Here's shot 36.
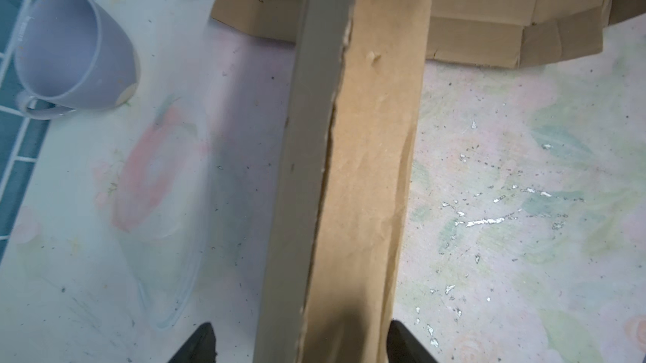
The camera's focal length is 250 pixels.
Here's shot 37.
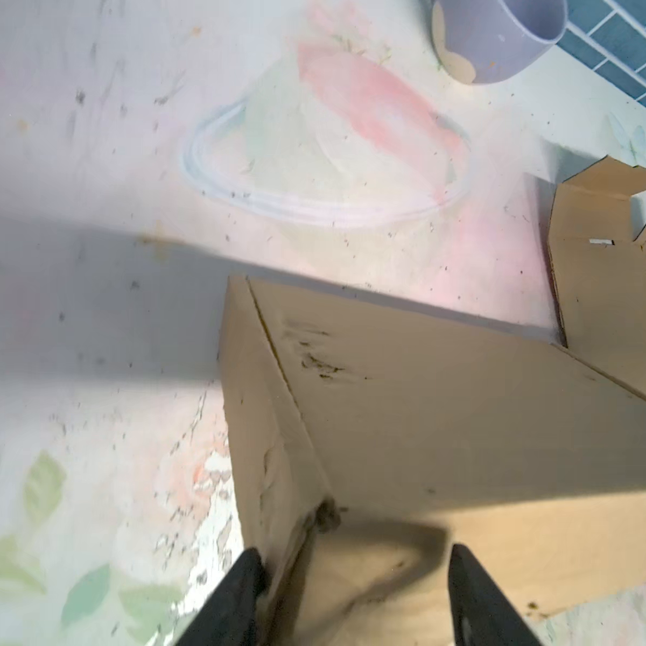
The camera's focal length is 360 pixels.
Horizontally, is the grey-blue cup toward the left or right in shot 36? left
